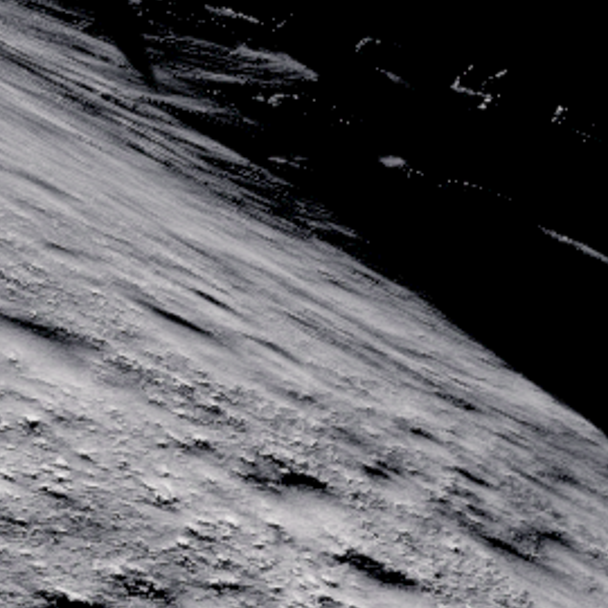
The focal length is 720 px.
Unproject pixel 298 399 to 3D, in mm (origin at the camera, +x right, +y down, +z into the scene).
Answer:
(-47, 1030, 7463)

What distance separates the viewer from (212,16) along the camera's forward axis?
5511 cm

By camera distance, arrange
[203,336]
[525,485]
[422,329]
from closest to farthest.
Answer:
[203,336] < [525,485] < [422,329]

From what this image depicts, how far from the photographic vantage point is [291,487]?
16.7ft

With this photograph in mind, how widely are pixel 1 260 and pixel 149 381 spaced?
1910mm

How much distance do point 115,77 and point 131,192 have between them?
18.6m

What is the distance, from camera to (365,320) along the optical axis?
1605 cm

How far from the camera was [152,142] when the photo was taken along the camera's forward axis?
22729 mm

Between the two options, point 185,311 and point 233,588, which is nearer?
point 233,588

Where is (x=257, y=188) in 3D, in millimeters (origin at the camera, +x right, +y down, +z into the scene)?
(-1464, -3678, 24673)

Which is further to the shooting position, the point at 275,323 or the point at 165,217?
the point at 165,217

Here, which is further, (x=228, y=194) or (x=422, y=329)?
(x=228, y=194)

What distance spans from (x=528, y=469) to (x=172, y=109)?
23561 mm

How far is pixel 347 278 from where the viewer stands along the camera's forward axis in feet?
62.7

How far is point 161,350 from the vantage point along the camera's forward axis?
655 cm

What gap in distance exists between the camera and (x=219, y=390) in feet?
20.8

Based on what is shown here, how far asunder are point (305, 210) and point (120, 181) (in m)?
10.1

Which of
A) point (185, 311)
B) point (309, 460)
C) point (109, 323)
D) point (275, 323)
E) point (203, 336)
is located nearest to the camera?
point (309, 460)

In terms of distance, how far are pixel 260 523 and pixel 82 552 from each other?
4.63ft

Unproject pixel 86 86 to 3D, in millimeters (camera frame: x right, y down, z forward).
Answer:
(-7575, -7440, 27063)

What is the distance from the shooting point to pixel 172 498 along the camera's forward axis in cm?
398

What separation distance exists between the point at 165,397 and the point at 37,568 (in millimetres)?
2674

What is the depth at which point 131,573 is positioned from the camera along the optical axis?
10.2ft
